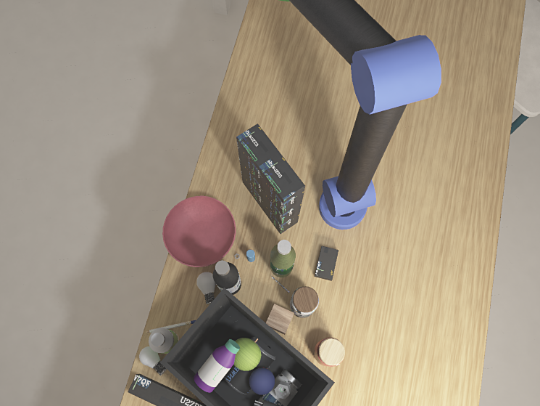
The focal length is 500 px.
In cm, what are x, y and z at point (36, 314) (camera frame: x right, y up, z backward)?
(-95.1, -45.5, -205.1)

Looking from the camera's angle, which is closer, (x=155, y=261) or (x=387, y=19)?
(x=387, y=19)

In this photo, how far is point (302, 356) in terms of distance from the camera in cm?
104.0

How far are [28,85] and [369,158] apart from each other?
1.984 metres

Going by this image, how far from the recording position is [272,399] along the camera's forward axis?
3.812 ft

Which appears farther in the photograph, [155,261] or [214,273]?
[155,261]

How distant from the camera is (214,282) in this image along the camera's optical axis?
1.268 meters

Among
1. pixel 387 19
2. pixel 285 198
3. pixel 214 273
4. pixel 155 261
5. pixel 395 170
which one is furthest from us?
pixel 155 261

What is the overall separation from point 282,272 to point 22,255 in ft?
4.569

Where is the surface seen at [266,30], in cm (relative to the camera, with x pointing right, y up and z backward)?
(-1.1, 52.8, -154.1)

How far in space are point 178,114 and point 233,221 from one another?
3.839 feet

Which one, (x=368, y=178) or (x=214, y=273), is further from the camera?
(x=214, y=273)

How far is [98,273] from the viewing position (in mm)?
2103

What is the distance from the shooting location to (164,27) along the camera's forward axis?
8.113ft

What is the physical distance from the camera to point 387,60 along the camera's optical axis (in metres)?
0.730

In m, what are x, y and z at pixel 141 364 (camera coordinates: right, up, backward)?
(-0.317, -0.399, -1.243)

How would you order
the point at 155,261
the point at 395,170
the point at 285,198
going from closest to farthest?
the point at 285,198
the point at 395,170
the point at 155,261

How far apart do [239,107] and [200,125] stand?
0.888 m

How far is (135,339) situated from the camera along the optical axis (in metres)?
2.023

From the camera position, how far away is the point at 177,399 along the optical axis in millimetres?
1181

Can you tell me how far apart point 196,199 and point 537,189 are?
163.9 cm

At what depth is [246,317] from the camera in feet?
4.185

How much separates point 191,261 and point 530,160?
1.713 metres
